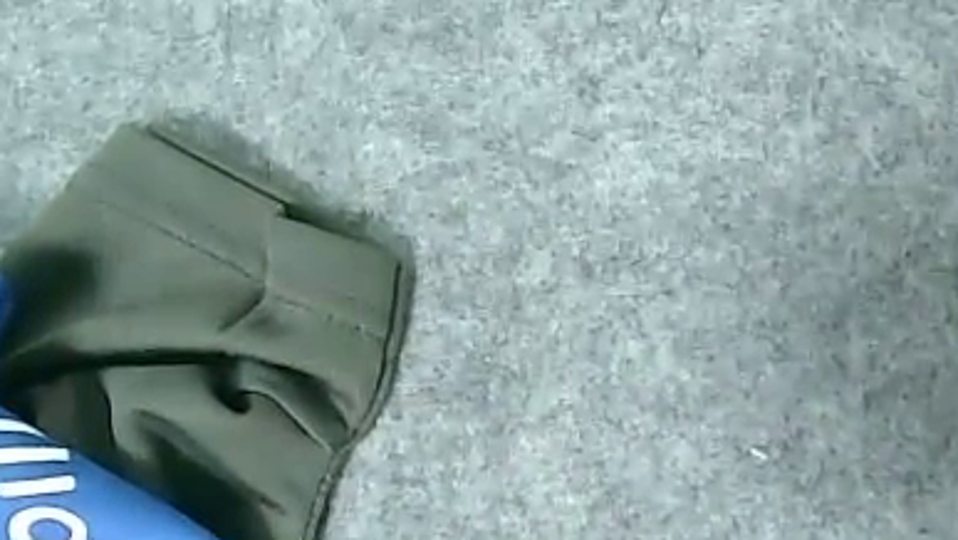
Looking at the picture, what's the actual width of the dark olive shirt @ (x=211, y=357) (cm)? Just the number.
8.3
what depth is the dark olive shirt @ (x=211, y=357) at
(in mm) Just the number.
222
